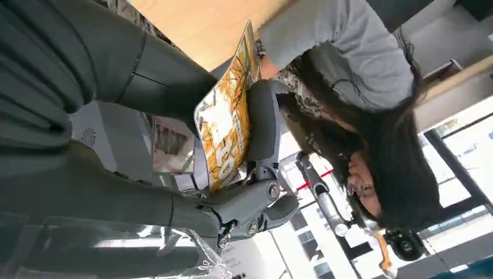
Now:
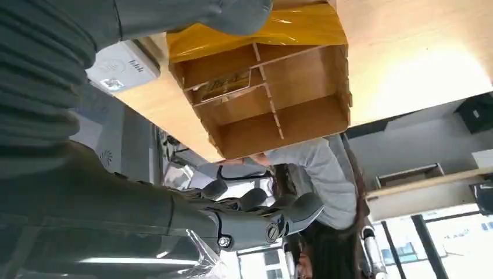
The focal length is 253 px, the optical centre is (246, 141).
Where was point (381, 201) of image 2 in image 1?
hidden
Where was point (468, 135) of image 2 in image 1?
[476, 24]
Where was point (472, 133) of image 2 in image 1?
[479, 21]
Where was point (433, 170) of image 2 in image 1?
[448, 70]
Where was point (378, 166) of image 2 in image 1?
hidden
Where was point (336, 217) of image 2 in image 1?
[390, 90]
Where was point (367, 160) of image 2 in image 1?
hidden
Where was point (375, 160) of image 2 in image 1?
hidden
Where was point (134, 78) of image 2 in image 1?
out of view
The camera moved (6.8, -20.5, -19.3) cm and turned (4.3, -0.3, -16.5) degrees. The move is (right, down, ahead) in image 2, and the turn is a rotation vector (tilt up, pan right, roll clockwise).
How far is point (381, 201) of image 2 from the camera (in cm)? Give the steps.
Match in image 1: hidden, so can't triangulate
Estimated depth ≈ 260.8 cm
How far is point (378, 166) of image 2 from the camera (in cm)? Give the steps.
Match in image 1: hidden, so can't triangulate
Estimated depth ≈ 291.5 cm
